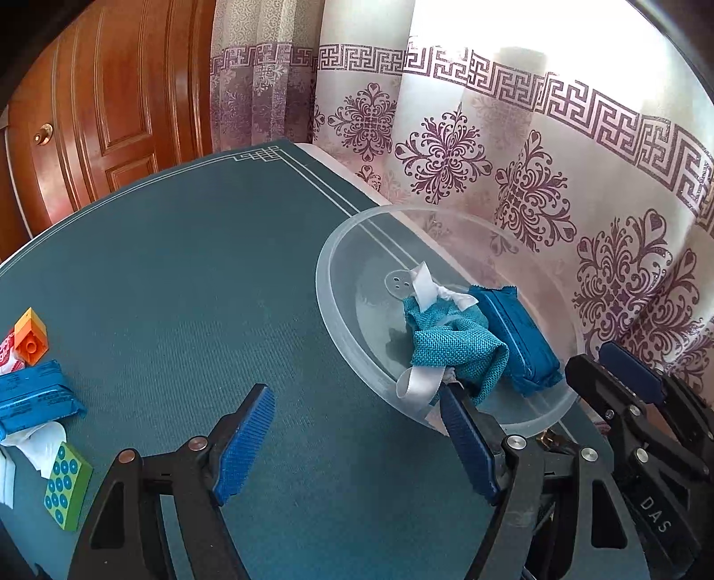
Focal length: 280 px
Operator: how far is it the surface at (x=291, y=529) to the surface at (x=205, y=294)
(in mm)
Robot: 177 mm
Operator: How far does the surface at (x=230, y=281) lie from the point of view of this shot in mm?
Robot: Approximately 205 mm.
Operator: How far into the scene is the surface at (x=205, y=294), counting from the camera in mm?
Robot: 194 mm from the camera.
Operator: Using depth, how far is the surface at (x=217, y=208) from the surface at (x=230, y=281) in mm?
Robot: ~129 mm
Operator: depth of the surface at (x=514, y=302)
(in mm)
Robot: 192 mm.
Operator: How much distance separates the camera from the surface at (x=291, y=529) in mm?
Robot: The camera is 106 mm from the surface at (x=291, y=529).
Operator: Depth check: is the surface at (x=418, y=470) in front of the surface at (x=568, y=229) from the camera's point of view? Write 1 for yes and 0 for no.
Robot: 1
